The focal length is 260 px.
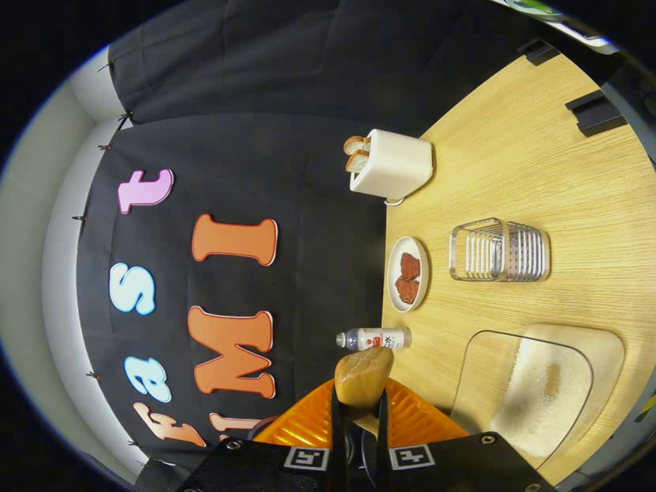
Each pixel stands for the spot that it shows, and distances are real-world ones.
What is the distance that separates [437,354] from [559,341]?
0.330m

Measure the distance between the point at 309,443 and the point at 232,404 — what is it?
0.907 meters

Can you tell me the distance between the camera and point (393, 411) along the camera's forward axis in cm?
8.9

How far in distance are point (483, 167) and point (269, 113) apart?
0.795 metres

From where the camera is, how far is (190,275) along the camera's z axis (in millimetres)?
759

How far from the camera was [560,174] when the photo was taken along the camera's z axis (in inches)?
8.07

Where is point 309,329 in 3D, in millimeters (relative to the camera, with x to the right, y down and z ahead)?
(-66, 311, 787)

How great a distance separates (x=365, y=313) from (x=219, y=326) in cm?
49.8

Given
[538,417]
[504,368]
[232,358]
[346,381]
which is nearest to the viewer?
[346,381]

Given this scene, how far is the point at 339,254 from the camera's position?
841mm

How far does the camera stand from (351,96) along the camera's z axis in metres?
0.726

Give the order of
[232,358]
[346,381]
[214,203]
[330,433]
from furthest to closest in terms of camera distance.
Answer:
[214,203] > [232,358] > [346,381] > [330,433]

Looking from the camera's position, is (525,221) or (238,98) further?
(238,98)

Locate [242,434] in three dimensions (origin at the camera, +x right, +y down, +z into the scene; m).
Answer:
(-0.368, 0.807, 0.672)

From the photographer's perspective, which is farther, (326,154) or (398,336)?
(326,154)

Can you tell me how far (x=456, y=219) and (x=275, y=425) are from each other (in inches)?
19.78

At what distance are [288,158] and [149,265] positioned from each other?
0.666 meters

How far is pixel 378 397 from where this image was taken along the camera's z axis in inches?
3.95

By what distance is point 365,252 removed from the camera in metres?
0.854

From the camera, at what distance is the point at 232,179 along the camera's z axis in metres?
0.825

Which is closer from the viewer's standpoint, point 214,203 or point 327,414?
point 327,414

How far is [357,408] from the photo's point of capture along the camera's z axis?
100 mm

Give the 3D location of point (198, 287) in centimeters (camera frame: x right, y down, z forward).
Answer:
(-43.9, 14.5, 75.6)
